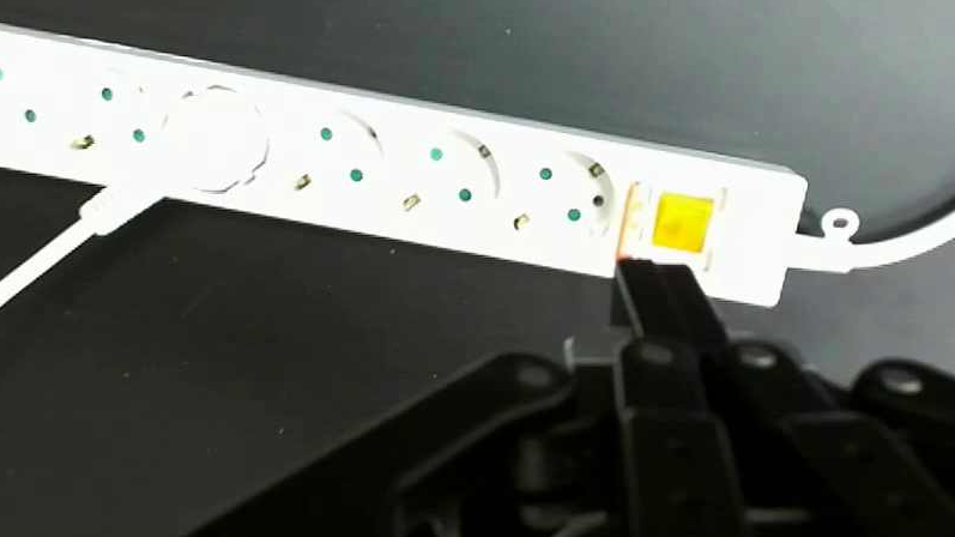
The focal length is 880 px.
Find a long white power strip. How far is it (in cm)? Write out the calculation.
Pixel: (396, 168)
Edges: (339, 228), (364, 91)
Size in the image = sqrt((364 - 339)^2 + (228 - 91)^2) = 139 px
Physical size: about 5.4 cm
Depth = focal length * physical size / size in the image = 880 * 5.4 / 139 = 34.2 cm
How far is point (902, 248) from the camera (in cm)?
34.9
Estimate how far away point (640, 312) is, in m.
0.148
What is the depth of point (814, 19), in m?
0.340
